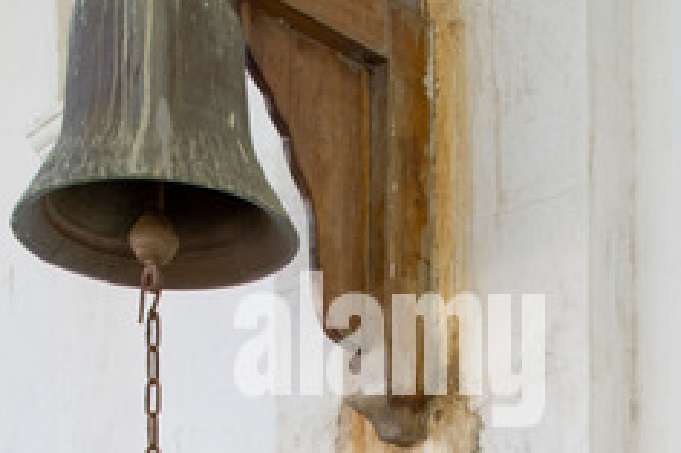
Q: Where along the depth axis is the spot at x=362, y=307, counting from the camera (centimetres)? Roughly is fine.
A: About 202 centimetres.
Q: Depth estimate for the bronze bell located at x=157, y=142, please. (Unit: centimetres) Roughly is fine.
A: Roughly 178 centimetres from the viewpoint.
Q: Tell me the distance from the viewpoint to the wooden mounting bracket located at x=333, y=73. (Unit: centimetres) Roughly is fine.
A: About 202 centimetres from the camera.
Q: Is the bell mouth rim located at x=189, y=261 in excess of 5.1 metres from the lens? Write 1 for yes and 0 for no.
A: 0
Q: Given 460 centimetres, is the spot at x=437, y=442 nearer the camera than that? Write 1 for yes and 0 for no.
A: 1
